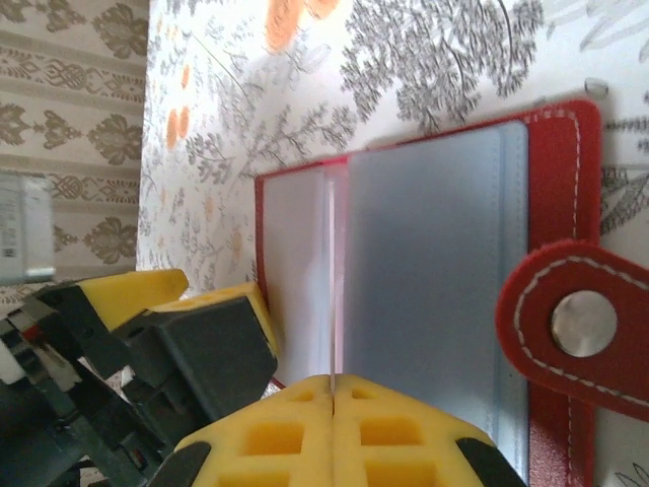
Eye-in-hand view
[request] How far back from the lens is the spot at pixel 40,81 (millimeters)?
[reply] The camera is 484 mm from the spot at pixel 40,81.
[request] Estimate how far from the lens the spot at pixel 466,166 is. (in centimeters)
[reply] That's 10.4 cm.
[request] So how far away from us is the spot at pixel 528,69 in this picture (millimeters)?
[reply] Depth: 97 mm.
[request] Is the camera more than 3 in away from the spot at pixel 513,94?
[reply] yes
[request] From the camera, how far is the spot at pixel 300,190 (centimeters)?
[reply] It's 17.7 cm away.
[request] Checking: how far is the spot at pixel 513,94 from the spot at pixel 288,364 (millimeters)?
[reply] Roughly 145 mm.
